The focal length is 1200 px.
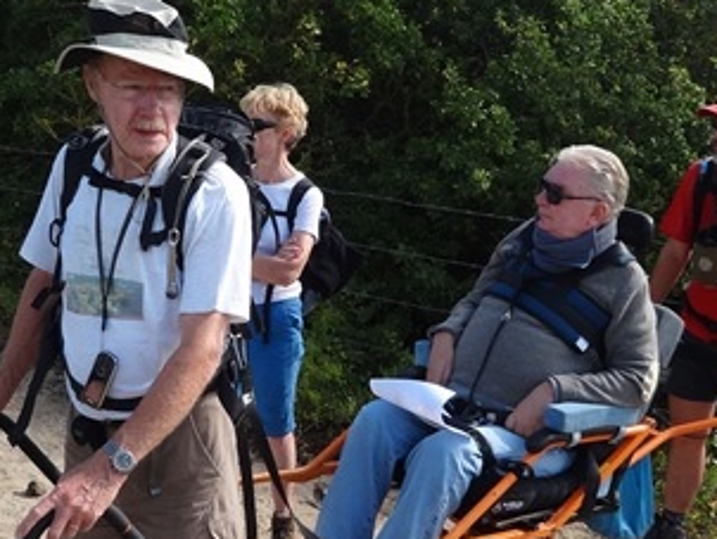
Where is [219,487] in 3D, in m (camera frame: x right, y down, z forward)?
(-0.34, 0.53, 2.91)

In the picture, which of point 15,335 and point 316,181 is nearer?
point 15,335

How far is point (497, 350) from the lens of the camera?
13.2 feet

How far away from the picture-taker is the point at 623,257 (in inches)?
156

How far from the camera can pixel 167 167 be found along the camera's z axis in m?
2.72

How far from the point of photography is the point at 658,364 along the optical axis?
4.01 meters

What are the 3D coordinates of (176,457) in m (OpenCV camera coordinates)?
(-0.44, 0.45, 2.85)

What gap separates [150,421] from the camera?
8.36 feet

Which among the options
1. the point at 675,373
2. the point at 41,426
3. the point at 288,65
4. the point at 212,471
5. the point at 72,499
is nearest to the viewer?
the point at 72,499

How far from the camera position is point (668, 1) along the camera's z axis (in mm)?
7169

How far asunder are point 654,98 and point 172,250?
4.64 meters

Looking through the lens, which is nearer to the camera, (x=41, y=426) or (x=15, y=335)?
(x=15, y=335)

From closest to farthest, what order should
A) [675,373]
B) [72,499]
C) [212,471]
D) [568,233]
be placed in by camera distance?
[72,499] → [212,471] → [568,233] → [675,373]

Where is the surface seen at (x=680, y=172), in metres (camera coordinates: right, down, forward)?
(1.73, -0.52, 6.55)

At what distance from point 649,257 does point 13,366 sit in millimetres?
4262

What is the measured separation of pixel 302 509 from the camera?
552cm

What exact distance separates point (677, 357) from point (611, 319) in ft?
3.39

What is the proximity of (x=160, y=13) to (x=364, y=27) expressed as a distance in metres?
4.92

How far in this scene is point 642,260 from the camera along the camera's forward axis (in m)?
6.48

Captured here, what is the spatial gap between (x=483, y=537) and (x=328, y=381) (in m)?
2.92

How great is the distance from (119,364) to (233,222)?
1.41ft

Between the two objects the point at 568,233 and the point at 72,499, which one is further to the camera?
the point at 568,233

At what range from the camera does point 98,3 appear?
8.80ft
